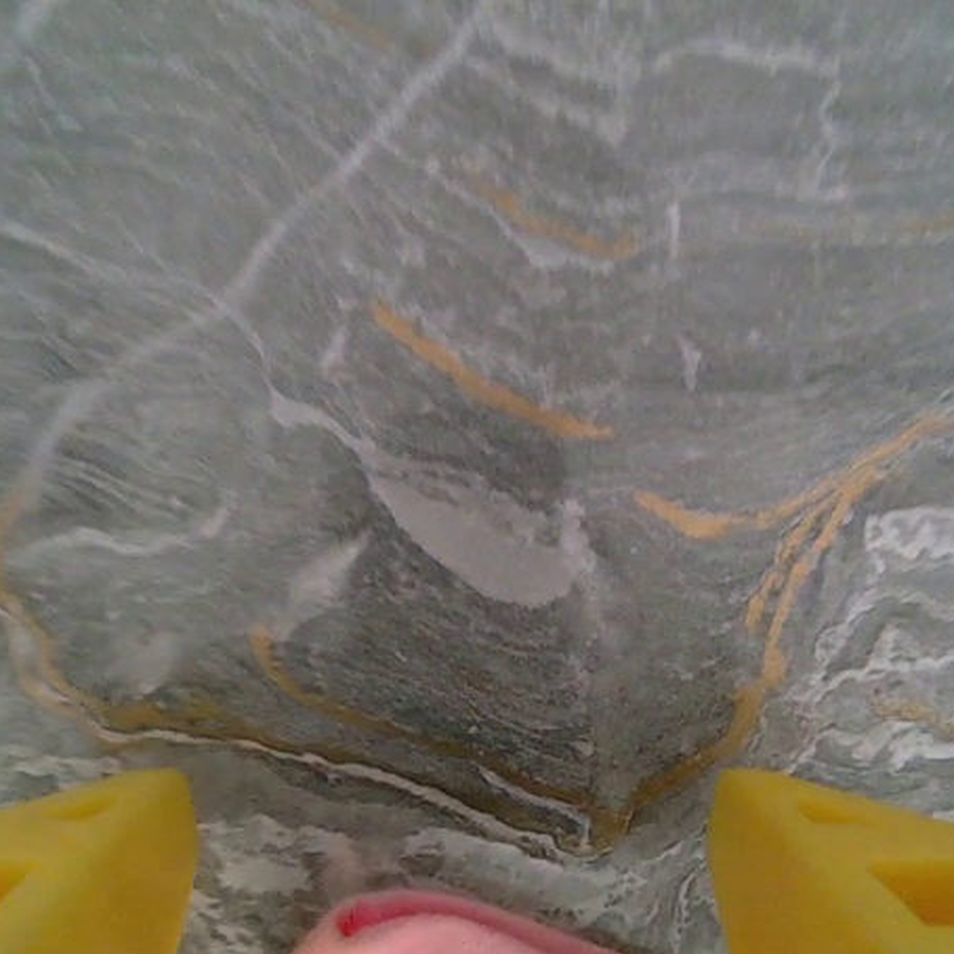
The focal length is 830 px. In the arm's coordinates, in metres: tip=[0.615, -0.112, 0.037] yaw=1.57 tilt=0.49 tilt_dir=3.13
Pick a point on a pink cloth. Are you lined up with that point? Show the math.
Pink cloth: pixel (402, 946)
Going straight down, the gripper lands at: (450, 797)
Error right in the picture: about -0.006 m
Error up in the picture: about -0.017 m
Picture right, in the arm's axes = (cos(yaw), sin(yaw)) = (cos(1.57), sin(1.57)) = (0.001, 1.000)
Picture up, in the arm's axes = (-sin(yaw), cos(yaw)) = (-1.000, 0.001)
Move = error right * picture right + error up * picture up = -0.006 * (0.001, 1.000) + (-0.017) * (-1.000, 0.001) = (0.017, -0.006) m
New position = tip + move = (0.615, -0.112) + (0.017, -0.006) = (0.632, -0.118) m
Length of the move = sqrt(0.017^2 + (-0.006)^2) = 0.018 m
Lined up (within 0.02 m)? 0.018 < 0.02, so yes
